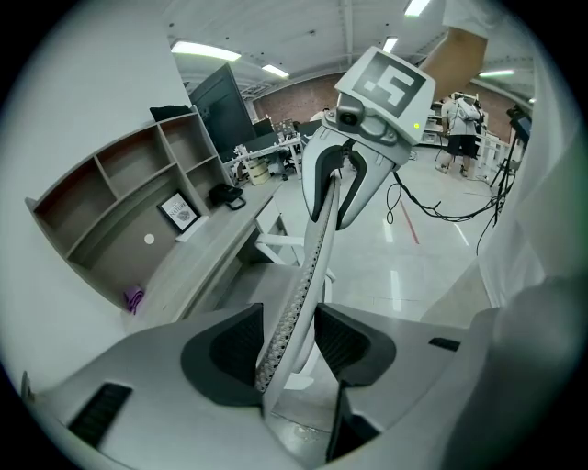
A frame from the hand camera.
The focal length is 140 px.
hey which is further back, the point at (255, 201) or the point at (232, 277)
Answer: the point at (232, 277)
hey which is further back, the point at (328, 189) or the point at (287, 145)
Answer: the point at (287, 145)
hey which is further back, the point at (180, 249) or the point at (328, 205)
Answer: the point at (180, 249)
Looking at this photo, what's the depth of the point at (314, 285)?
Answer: 10.9 centimeters
